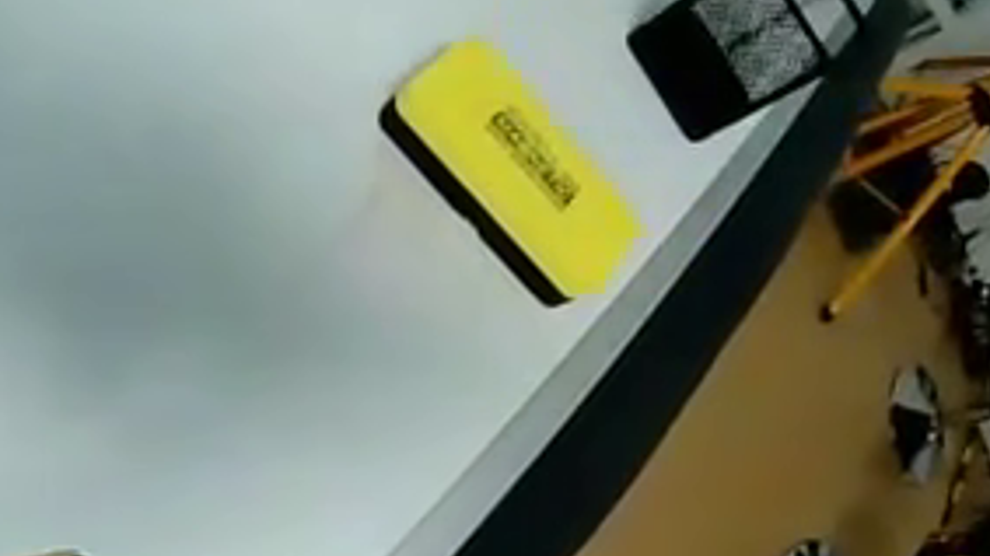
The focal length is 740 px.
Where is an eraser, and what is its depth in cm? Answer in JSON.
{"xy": [512, 169], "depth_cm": 28.1}
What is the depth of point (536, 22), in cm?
35.3
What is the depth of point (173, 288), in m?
0.22
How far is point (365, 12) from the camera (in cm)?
29.7
